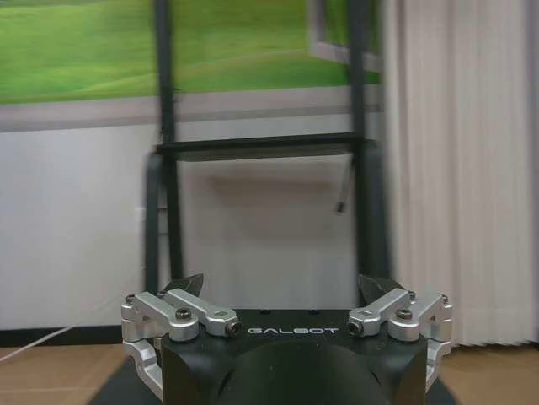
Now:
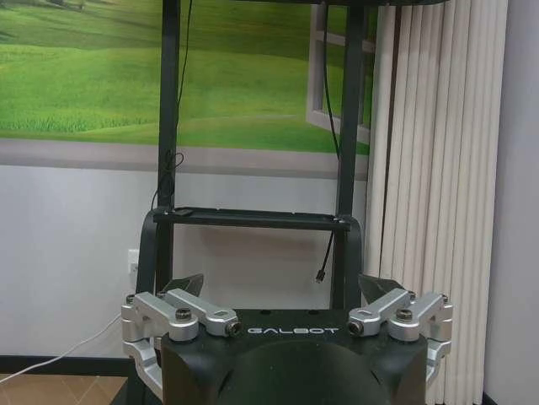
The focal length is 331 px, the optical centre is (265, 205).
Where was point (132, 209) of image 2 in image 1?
[137, 165]
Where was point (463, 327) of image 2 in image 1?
[507, 255]
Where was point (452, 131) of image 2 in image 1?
[471, 36]
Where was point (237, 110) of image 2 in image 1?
[236, 50]
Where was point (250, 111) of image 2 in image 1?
[250, 50]
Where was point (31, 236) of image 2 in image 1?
[38, 203]
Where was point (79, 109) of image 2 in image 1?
[75, 66]
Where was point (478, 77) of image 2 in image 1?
out of view
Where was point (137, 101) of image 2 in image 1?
[133, 52]
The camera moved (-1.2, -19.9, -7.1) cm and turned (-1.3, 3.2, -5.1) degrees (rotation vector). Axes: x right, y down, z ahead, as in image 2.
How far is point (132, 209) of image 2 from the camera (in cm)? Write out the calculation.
In image 1: (137, 165)
Lens distortion: small
With the camera's turn undone = (137, 165) rotated by (1.3, -3.2, 5.1) degrees = (119, 144)
Shift in y = 144 - 209 = -65 px
Pixels from centre = 144 - 205 = -61 px
Depth = (focal length * move down - pixels from centre * move ahead) / shift = (331 * (-19.9) - (-61) * (-7.1)) / (-65) = (-6586.9 - 433.1) / (-65) = -7020 / (-65) = 108.0 cm
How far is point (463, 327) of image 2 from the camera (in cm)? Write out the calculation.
In image 1: (507, 255)
Lens distortion: small
With the camera's turn undone = (507, 255) rotated by (1.3, -3.2, 5.1) degrees = (474, 265)
Shift in y = 265 - 327 = -62 px
Pixels from centre = 265 - 205 = 60 px
Depth = (focal length * move down - pixels from centre * move ahead) / shift = (331 * (-19.9) - 60 * (-7.1)) / (-62) = (-6586.9 - (-426)) / (-62) = -6160.9 / (-62) = 99.4 cm
